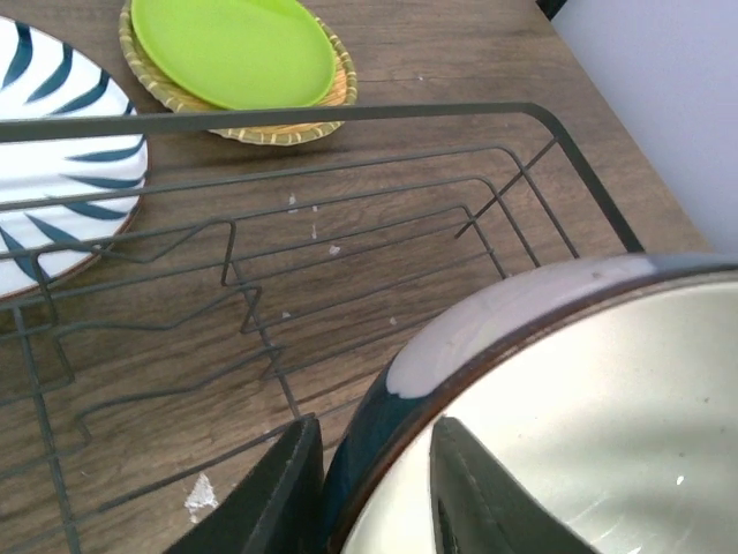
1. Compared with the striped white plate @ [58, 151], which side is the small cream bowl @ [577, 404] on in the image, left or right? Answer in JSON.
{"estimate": "right"}
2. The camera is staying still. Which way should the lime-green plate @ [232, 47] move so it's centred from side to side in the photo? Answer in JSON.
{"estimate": "right"}
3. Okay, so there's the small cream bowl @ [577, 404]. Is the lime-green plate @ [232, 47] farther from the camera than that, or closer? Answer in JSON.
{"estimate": "farther"}
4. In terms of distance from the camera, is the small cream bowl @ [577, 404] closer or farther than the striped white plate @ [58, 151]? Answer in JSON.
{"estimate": "closer"}
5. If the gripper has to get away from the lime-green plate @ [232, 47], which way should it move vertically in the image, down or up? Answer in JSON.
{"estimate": "down"}
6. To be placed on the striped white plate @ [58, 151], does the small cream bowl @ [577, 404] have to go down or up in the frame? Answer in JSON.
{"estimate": "up"}
